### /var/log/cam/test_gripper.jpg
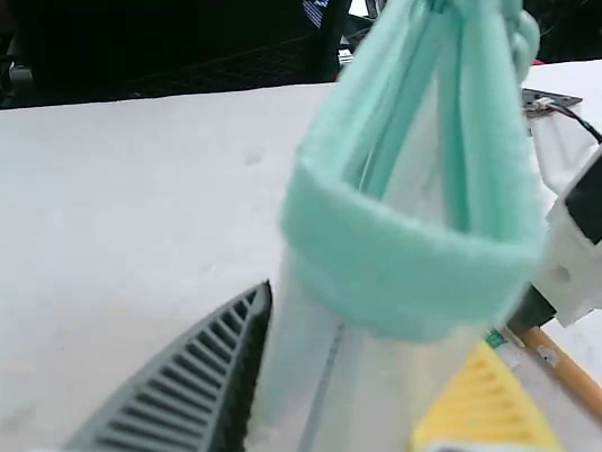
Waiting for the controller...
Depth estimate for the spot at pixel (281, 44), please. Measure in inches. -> 27.5 inches
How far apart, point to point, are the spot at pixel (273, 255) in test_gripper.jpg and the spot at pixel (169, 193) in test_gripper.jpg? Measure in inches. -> 3.3 inches
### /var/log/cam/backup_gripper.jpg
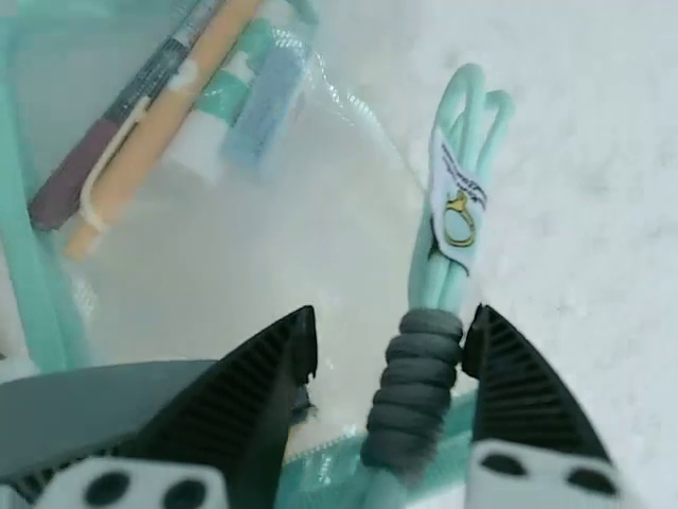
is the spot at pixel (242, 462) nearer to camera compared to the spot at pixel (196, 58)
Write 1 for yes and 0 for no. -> 1
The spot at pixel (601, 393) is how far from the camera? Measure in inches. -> 10.6 inches
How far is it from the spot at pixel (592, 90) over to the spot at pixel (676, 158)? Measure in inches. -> 2.2 inches
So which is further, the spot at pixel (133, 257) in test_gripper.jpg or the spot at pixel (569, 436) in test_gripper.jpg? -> the spot at pixel (133, 257) in test_gripper.jpg
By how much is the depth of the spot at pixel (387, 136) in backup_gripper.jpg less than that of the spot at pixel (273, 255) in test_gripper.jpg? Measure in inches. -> 2.7 inches
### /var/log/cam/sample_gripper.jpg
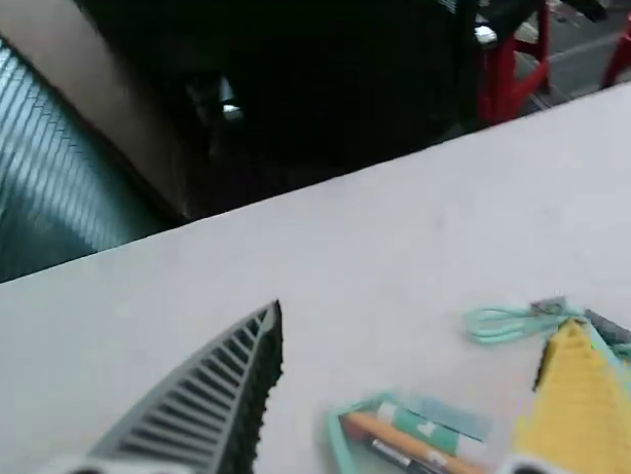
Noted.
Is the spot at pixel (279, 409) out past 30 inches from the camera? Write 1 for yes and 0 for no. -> 0
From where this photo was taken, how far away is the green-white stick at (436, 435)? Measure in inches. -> 13.0 inches
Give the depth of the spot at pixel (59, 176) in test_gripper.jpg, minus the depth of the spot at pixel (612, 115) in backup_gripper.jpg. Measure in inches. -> 3.8 inches
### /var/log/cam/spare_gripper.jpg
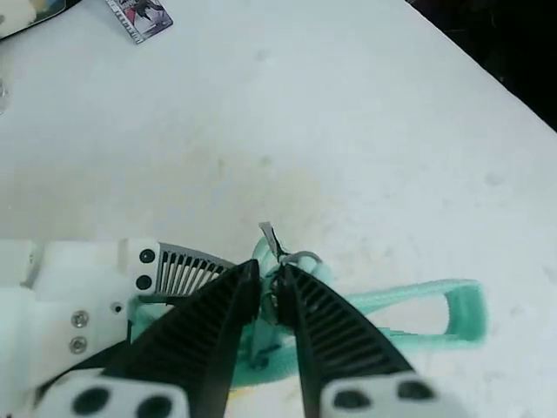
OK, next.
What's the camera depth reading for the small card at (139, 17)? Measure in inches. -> 15.7 inches
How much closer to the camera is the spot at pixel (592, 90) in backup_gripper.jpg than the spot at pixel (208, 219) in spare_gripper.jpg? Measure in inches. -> 4.8 inches
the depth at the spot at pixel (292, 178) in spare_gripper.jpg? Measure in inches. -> 14.7 inches
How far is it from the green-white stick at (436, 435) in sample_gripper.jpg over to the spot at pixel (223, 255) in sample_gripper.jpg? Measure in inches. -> 9.7 inches
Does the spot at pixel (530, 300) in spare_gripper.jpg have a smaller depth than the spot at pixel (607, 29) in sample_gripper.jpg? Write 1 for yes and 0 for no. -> 1
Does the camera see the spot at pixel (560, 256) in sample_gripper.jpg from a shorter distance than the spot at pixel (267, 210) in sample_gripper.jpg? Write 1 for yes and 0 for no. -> 1
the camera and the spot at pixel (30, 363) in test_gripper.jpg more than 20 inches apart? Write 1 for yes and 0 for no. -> 0
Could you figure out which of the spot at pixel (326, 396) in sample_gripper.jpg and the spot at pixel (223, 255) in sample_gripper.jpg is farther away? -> the spot at pixel (223, 255) in sample_gripper.jpg
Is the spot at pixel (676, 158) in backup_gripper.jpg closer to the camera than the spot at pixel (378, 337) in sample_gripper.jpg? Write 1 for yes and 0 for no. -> 1
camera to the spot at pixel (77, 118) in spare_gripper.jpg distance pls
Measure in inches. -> 14.4 inches
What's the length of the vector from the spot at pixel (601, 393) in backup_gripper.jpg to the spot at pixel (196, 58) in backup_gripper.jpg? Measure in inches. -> 10.9 inches
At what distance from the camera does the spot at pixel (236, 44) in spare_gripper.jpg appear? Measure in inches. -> 15.9 inches
